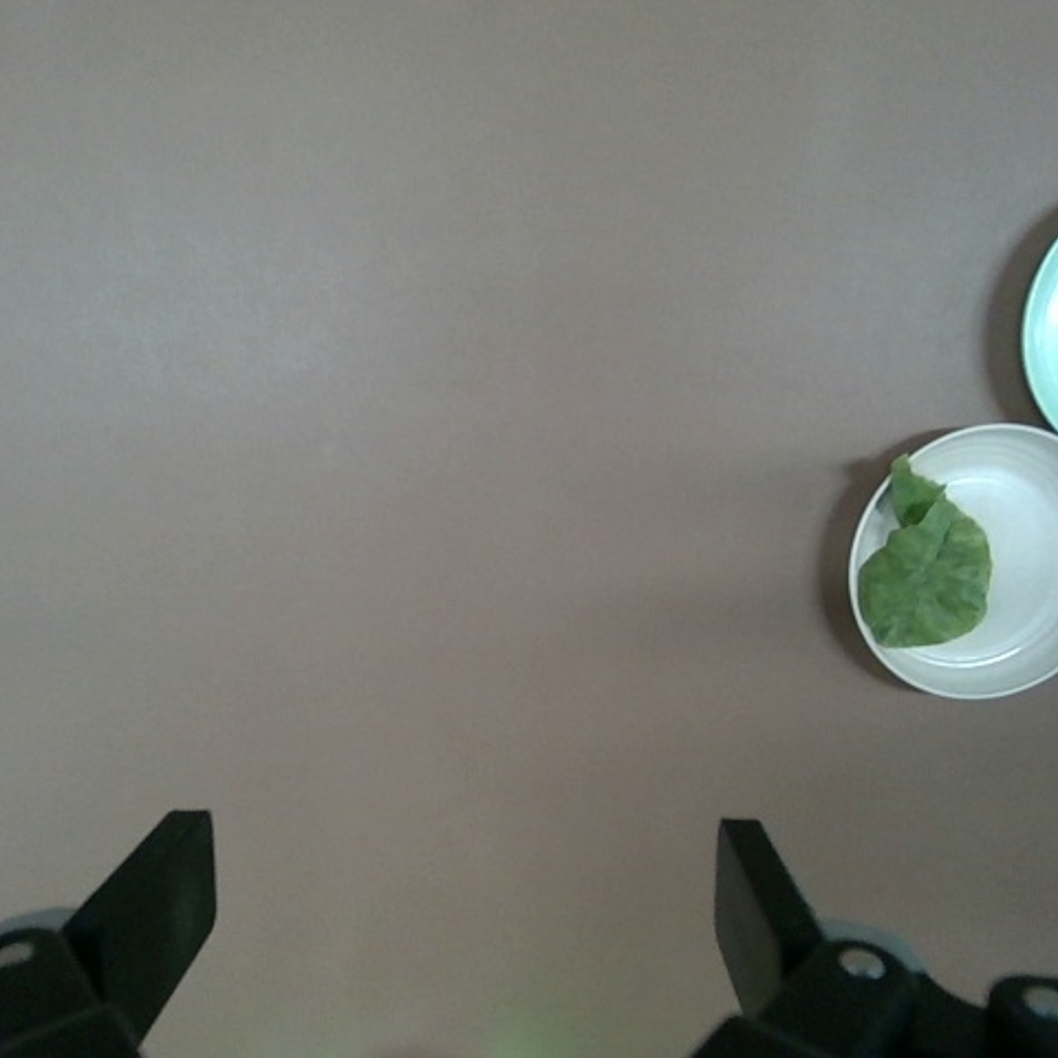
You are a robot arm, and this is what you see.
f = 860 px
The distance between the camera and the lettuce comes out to 60 centimetres.
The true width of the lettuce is 8 centimetres.
